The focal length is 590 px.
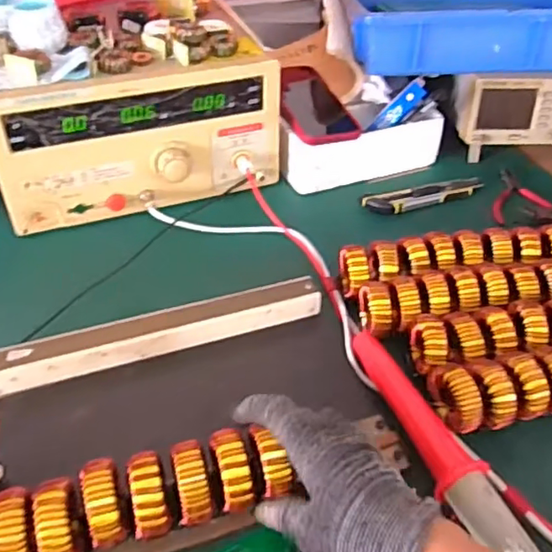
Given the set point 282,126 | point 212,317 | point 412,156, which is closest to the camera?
point 212,317

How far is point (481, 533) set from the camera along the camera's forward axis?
0.401 meters

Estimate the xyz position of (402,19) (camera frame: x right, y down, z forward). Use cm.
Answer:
(14.8, -30.0, 66.7)

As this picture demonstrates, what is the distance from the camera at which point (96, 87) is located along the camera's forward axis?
0.588m

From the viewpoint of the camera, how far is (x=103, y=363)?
506 millimetres

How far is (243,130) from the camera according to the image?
679 millimetres

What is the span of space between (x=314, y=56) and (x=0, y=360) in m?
0.573

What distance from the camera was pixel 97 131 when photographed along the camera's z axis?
2.007ft

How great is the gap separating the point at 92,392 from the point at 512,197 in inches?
21.17

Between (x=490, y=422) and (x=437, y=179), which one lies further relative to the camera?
(x=437, y=179)

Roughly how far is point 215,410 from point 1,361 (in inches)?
7.09

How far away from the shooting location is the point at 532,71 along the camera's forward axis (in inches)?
28.38

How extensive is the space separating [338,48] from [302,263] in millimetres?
297

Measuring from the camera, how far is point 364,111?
0.794m

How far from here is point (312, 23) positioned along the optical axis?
0.913 m

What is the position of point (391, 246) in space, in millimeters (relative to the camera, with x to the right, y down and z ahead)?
(113, -30, 574)

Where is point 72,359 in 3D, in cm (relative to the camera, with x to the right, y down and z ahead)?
(-17.1, 6.9, 50.1)

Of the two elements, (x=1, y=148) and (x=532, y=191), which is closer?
(x=1, y=148)

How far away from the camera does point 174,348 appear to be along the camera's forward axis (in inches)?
20.61

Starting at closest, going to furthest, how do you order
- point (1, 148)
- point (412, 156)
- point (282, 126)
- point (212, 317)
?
point (212, 317) < point (1, 148) < point (282, 126) < point (412, 156)

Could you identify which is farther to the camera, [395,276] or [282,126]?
[282,126]

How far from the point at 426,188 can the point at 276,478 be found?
45.0 cm

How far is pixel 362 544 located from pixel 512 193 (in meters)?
0.527
